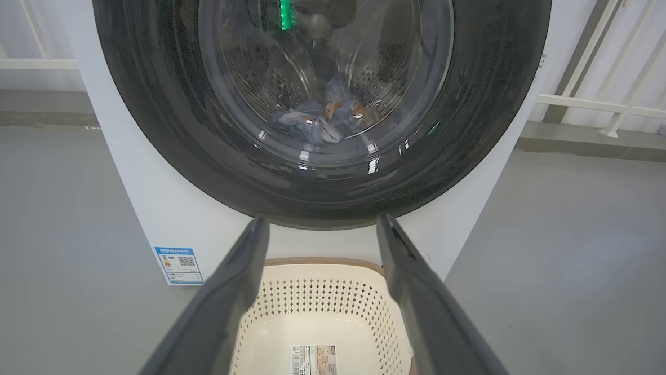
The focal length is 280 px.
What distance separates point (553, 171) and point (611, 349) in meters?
0.773

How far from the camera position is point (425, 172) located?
368mm

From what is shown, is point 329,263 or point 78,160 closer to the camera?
point 329,263

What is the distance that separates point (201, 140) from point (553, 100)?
4.967 ft

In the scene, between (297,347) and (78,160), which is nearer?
(297,347)

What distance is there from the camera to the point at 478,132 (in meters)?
0.335

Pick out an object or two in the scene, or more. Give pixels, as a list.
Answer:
- drum (382, 63)
- clothes (318, 122)

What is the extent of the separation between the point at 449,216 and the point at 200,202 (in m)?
0.400

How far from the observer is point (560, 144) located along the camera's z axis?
1.207 m

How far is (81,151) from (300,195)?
32.95 inches

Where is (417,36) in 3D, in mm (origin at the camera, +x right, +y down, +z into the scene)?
(98, -175, 309)

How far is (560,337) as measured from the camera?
52.5cm

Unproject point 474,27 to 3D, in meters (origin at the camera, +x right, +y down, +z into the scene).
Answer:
(0.149, -0.168, 0.276)

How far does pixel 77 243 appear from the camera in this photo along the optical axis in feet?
1.871

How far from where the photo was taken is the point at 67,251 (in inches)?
21.78

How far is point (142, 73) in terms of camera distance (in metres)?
0.268

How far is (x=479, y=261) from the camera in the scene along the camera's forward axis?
66.8 centimetres

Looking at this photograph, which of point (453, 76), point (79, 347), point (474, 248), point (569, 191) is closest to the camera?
point (453, 76)
